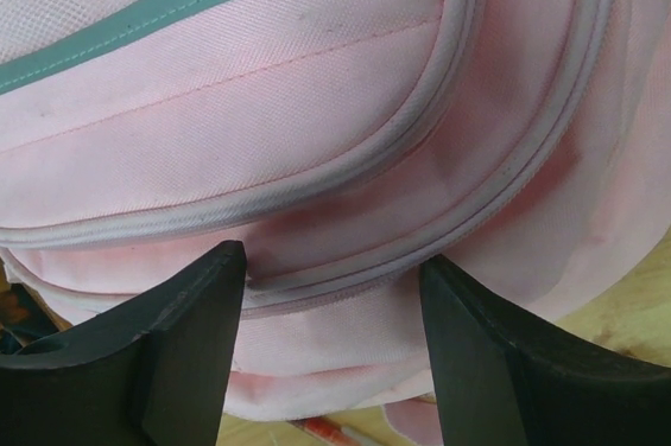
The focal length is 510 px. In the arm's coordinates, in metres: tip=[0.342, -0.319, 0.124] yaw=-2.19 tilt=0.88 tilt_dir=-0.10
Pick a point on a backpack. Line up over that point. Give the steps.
Backpack: at (366, 88)
Spot straight below the gripper: (329, 258)
Gap right in the image ≈ 0.019 m
Gap up in the image ≈ 0.048 m
Image right, in the arm's axes = (cos(yaw), sin(yaw)) = (cos(-2.19), sin(-2.19)) = (-0.580, -0.814)
Image up, in the arm's axes = (-sin(yaw), cos(yaw)) = (0.814, -0.580)
Move = gap right · image right + gap up · image up = 0.019 · (-0.580, -0.814) + 0.048 · (0.814, -0.580) = (0.028, -0.043) m
Goal = tip + move = (0.342, -0.319) + (0.028, -0.043) = (0.370, -0.362) m
Length of the move = √(0.028² + (-0.043)²) = 0.051 m
Lined up to begin with (within 0.02 m)? 0.051 ≥ 0.02, so no
